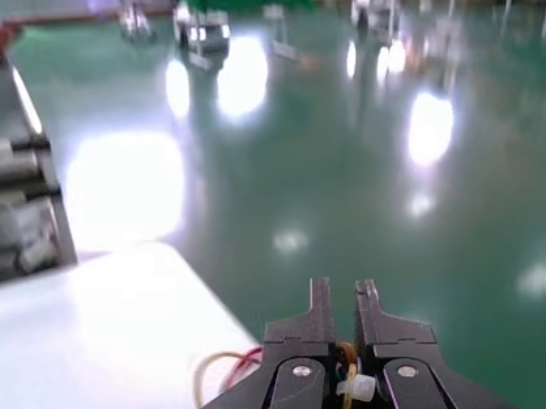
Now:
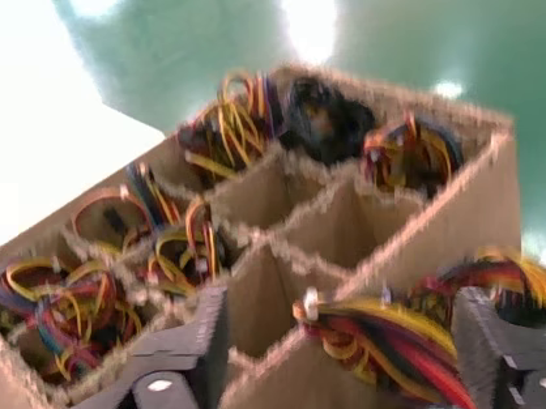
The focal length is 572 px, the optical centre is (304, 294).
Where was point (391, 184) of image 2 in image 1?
out of view
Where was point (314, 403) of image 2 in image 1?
out of view
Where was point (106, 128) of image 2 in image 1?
[185, 300]
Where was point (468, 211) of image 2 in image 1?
out of view
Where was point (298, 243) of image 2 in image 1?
out of view
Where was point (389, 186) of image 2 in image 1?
out of view
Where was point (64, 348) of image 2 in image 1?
out of view
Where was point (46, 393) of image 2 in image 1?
out of view
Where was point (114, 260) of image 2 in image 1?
out of view
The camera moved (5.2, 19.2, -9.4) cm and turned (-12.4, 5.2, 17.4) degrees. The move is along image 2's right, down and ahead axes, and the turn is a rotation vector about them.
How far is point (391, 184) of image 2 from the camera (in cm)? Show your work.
Match in image 1: out of view, so can't triangulate
Depth ≈ 50.1 cm
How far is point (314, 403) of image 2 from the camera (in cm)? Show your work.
Match in image 1: out of view, so can't triangulate
Depth ≈ 37.8 cm
